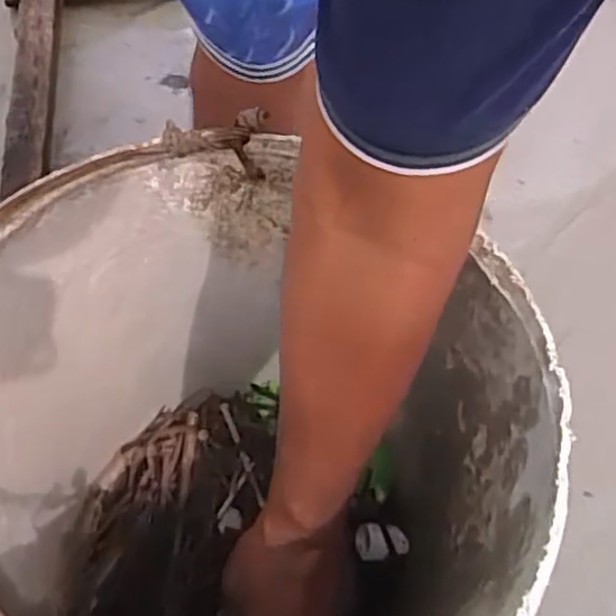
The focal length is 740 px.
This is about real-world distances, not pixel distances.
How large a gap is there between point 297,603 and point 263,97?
13.74 inches

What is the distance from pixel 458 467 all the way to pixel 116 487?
319 mm

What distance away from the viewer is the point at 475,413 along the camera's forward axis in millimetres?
452

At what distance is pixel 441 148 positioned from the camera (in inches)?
10.05

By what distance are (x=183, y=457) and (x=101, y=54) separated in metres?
0.757

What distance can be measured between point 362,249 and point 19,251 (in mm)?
198

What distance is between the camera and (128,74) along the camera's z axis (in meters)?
1.091

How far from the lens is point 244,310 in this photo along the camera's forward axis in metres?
0.562

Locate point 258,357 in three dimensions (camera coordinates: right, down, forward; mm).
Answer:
(-42, 38, 646)

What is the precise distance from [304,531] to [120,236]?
0.205 metres

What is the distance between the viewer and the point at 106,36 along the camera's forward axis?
45.51 inches

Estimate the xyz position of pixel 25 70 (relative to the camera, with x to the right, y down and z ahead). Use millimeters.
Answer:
(-383, -326, 973)

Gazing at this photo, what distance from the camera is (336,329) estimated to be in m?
0.346

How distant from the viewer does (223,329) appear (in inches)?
23.11

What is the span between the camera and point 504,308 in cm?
38.6

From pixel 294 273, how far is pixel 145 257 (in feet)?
0.509

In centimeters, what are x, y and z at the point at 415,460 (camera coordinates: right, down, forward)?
(8.1, 11.1, 57.8)

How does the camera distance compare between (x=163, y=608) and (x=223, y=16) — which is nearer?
(x=223, y=16)

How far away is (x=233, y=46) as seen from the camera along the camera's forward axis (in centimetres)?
48.7
